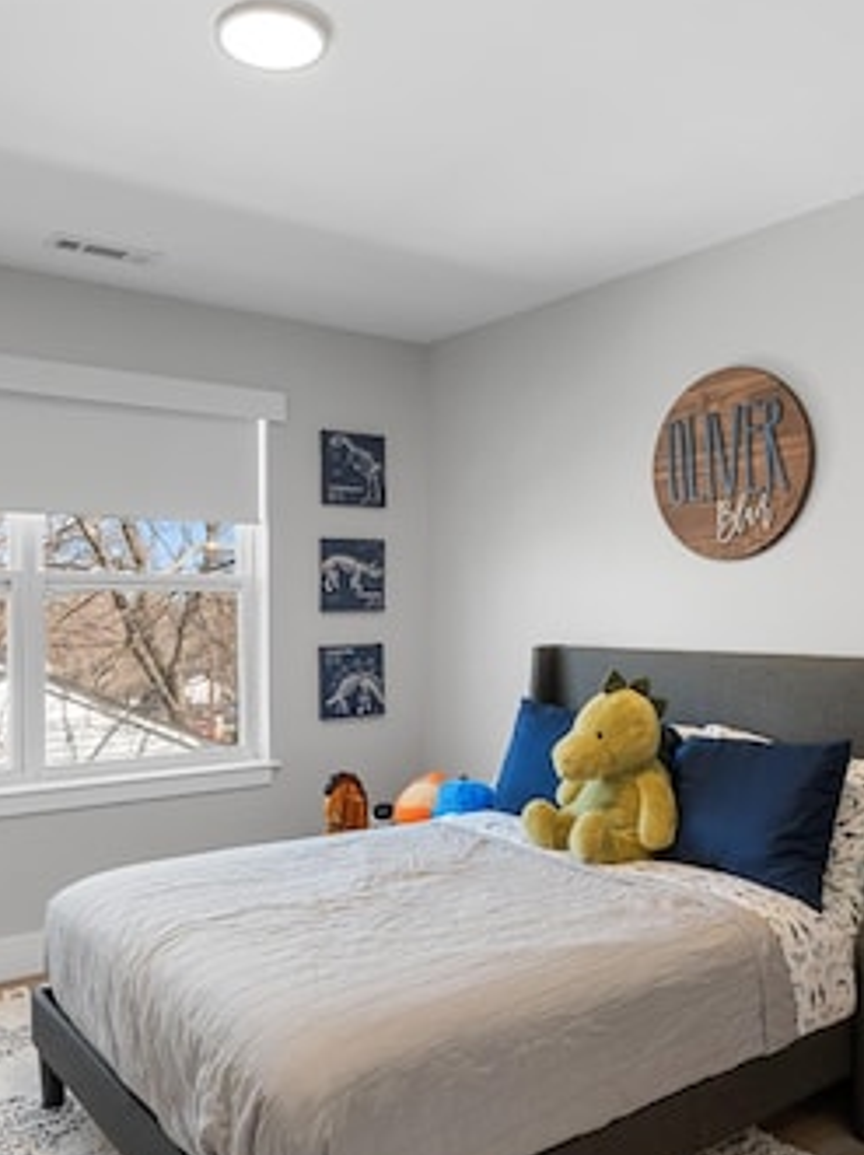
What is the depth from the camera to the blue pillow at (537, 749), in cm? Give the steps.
Edges: (544, 702), (517, 814)
Real span parallel to the image plane ≈ 38.8 cm
Span in the image = √((544 − 517)² + (814 − 702)²) = 115 px
Focal length ≈ 1030 px
Distance from the camera = focal length × real span / span in the image = 1030 × 38.8 / 115 = 347.5 cm
